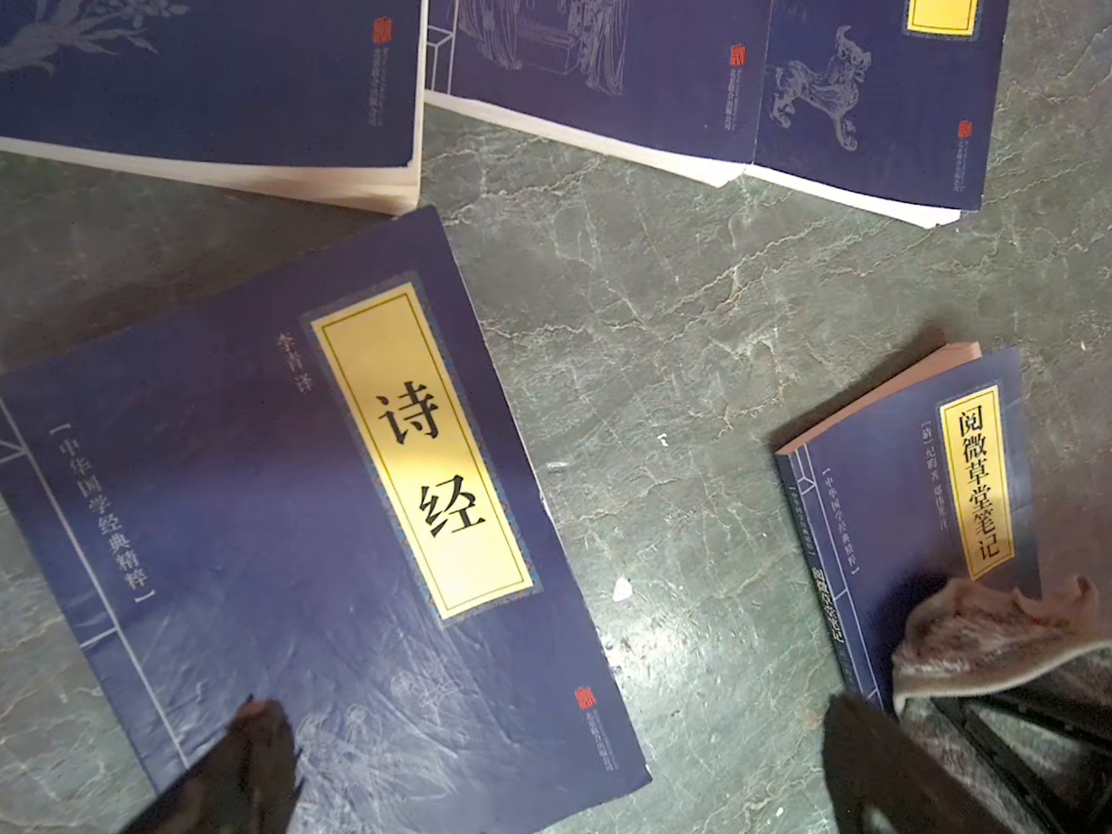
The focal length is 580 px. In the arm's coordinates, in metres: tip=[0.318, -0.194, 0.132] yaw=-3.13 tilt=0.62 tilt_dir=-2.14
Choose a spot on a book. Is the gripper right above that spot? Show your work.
Book: at (265, 478)
Where the gripper would land: (458, 591)
Offset right in the picture ≈ -0.052 m
Offset up in the picture ≈ 0.034 m
Picture right, in the arm's axes = (cos(yaw), sin(yaw)) = (cos(-3.13), sin(-3.13)) = (-1.000, -0.012)
Picture up, in the arm's axes = (-sin(yaw), cos(yaw)) = (0.012, -1.000)
Move = offset right * picture right + offset up * picture up = -0.052 * (-1.000, -0.012) + 0.034 * (0.012, -1.000) = (0.052, -0.033) m
New position = tip + move = (0.318, -0.194) + (0.052, -0.033) = (0.370, -0.227) m
Length of the move = sqrt(0.052^2 + (-0.033)^2) = 0.062 m
Lined up (within 0.02 m)? 0.062 >= 0.02, so no
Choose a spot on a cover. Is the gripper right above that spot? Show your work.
Cover: at (907, 489)
Where the gripper would land: (458, 591)
Offset right in the picture ≈ 0.220 m
Offset up in the picture ≈ 0.015 m
Picture right, in the arm's axes = (cos(yaw), sin(yaw)) = (cos(-3.13), sin(-3.13)) = (-1.000, -0.012)
Picture up, in the arm's axes = (-sin(yaw), cos(yaw)) = (0.012, -1.000)
Move = offset right * picture right + offset up * picture up = 0.220 * (-1.000, -0.012) + 0.015 * (0.012, -1.000) = (-0.220, -0.018) m
New position = tip + move = (0.318, -0.194) + (-0.220, -0.018) = (0.098, -0.212) m
Length of the move = sqrt((-0.220)^2 + (-0.018)^2) = 0.221 m
Lined up (within 0.02 m)? 0.221 >= 0.02, so no
